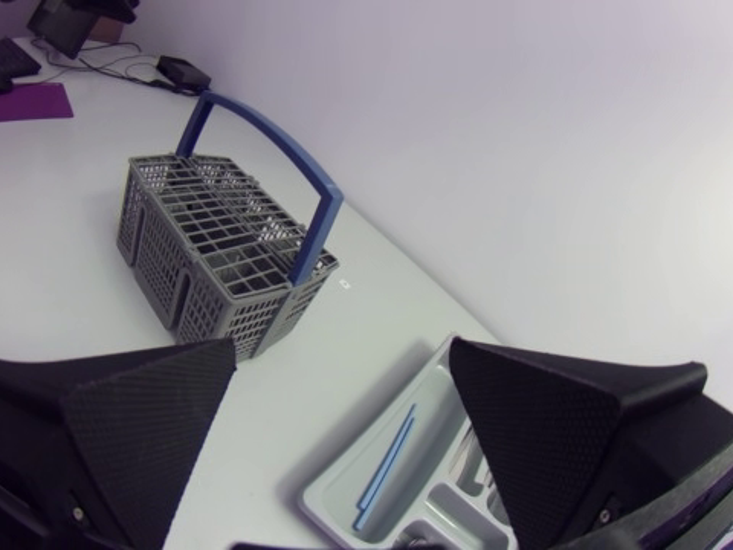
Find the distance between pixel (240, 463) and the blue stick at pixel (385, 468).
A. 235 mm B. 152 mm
B.

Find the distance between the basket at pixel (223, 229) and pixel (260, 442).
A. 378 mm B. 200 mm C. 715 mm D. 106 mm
B.

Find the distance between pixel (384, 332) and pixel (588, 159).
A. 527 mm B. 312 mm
A.

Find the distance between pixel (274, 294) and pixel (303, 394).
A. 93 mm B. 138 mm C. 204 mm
B.

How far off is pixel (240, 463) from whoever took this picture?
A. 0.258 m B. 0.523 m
A.

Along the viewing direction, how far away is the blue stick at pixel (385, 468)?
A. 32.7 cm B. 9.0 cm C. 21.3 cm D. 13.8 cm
A.

